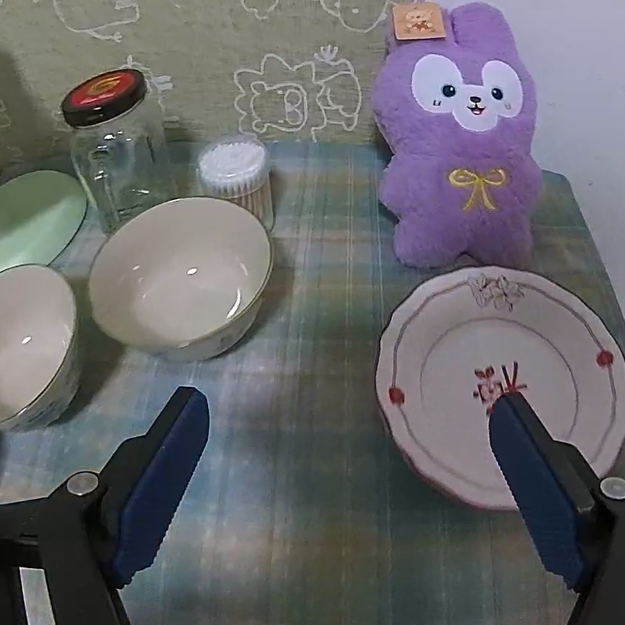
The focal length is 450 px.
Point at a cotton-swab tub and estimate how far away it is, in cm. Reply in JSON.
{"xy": [238, 176], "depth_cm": 32.3}
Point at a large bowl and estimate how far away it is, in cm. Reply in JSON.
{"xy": [182, 275], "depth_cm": 30.9}
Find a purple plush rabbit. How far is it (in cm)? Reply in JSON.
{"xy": [459, 144], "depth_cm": 30.9}
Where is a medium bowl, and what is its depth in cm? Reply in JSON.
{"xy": [6, 340], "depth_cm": 26.0}
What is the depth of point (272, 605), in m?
0.198
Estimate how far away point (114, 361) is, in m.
0.296
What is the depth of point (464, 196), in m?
0.318
